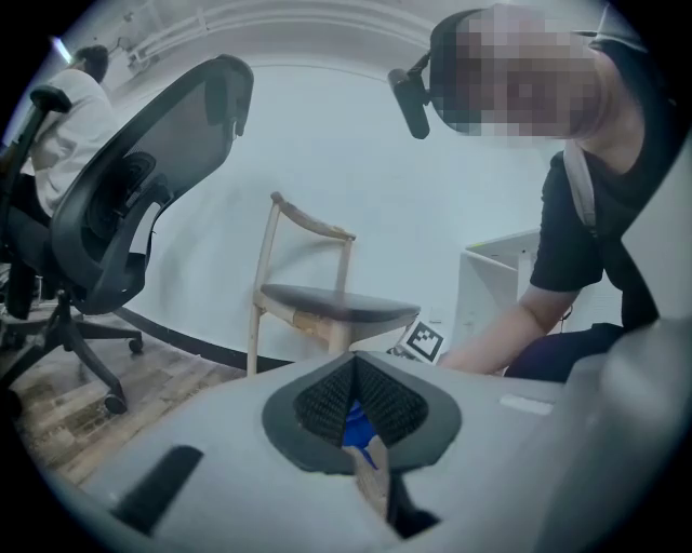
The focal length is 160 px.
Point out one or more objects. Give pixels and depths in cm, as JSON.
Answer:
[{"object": "chair", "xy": [325, 308], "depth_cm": 21.6}]

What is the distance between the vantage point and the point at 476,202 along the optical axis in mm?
907

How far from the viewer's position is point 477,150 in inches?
38.89

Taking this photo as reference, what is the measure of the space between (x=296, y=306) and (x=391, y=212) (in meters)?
0.703

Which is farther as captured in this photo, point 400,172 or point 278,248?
point 400,172

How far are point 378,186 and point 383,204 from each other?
0.108 metres

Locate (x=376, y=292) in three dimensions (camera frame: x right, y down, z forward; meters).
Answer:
(0.128, 0.077, 0.734)

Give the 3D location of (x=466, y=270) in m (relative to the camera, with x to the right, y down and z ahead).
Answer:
(0.693, -0.028, 0.842)

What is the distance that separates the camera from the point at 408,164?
0.822m

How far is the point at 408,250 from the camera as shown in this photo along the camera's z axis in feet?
2.549

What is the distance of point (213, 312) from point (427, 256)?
3.500ft

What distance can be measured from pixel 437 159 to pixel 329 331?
1.238 m

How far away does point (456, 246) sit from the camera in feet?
2.750

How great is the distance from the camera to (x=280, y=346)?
645mm

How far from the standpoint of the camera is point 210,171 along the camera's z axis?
510 millimetres

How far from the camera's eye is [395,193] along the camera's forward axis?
789 millimetres

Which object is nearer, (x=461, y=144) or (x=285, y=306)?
(x=285, y=306)

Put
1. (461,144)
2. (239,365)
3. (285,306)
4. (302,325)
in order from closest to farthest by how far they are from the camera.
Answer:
(302,325), (285,306), (239,365), (461,144)
